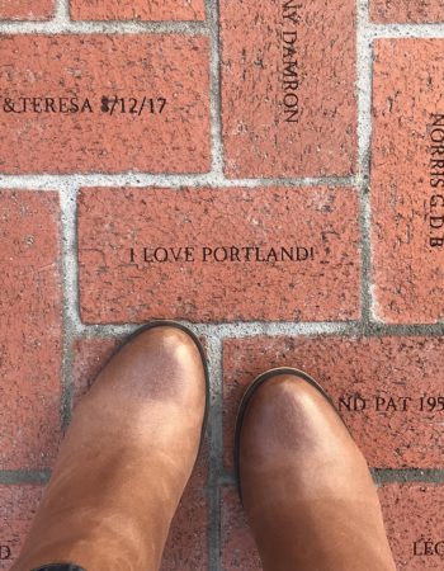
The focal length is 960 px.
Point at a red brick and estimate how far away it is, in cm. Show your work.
Location: (218, 277)
Endpoints: (79, 254), (358, 254)
Apparent size = 358 - 79 = 279 px
Physical size ≈ 20.0 cm
Distance = focal length · physical size / apparent size = 960 · 20.0 / 279 = 68.8 cm
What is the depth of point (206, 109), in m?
0.68
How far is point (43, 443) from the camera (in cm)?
70.0
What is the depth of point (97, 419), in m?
0.67
